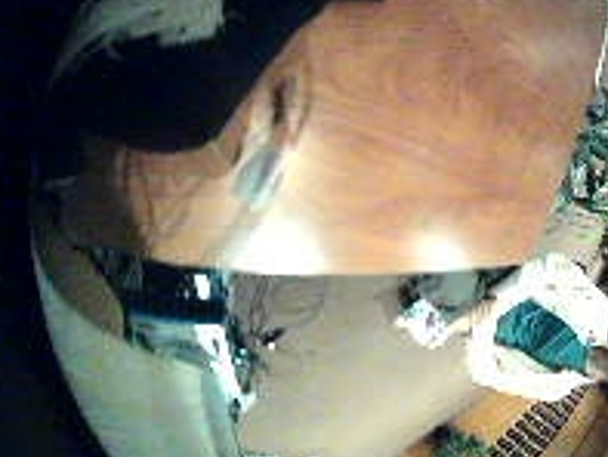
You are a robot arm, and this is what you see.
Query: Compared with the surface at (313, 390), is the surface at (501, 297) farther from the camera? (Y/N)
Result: N
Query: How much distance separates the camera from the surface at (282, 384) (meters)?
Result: 1.472 m, roughly.
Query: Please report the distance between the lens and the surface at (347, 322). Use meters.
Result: Roughly 1.331 m from the viewpoint.
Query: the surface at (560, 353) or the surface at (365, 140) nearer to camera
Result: The surface at (365, 140), I think.
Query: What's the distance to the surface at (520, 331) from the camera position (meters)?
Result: About 0.490 m.
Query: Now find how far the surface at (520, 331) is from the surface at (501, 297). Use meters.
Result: roughly 0.170 m
